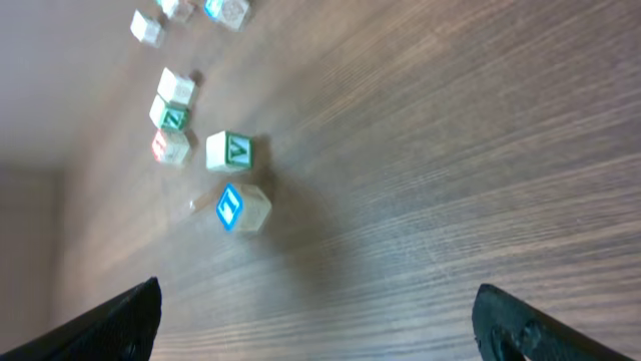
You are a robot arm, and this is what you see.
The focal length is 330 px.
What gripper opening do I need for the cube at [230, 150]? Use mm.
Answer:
Something like 41 millimetres.
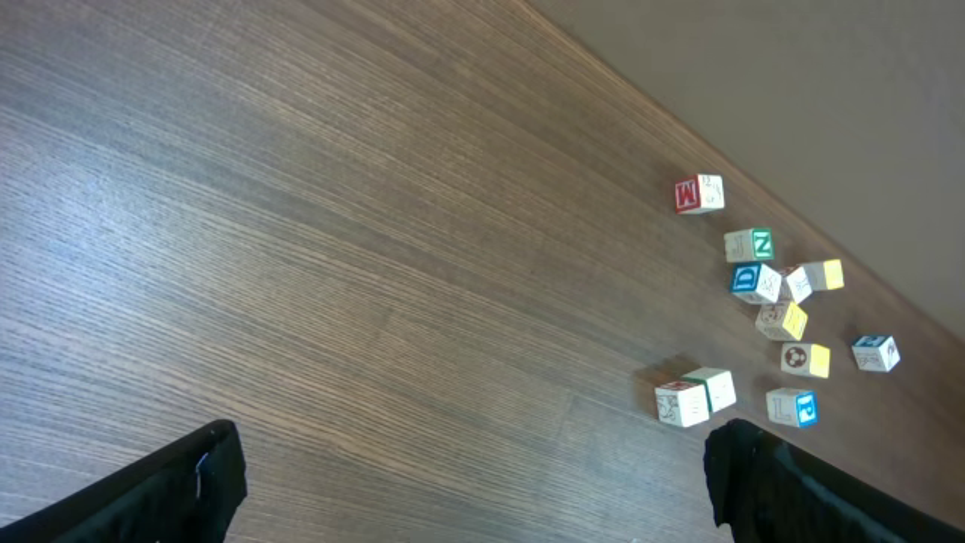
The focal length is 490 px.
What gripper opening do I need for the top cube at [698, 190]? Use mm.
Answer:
Something like 40 millimetres.
